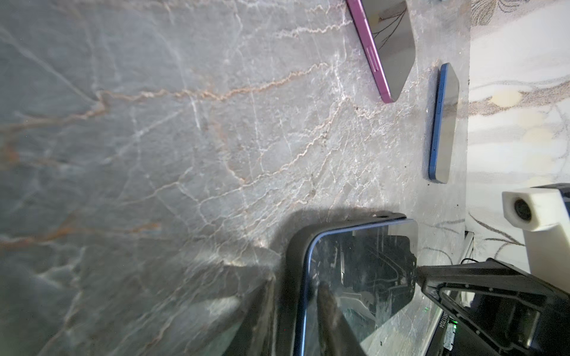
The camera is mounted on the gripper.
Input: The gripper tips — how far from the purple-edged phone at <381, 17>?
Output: 175 millimeters
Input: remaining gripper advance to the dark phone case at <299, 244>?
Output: 14 millimeters
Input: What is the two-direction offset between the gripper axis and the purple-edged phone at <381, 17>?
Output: right by 66 millimeters and up by 118 millimeters
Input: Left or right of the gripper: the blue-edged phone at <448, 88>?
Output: right
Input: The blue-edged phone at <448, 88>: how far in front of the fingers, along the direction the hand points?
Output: 224 millimeters
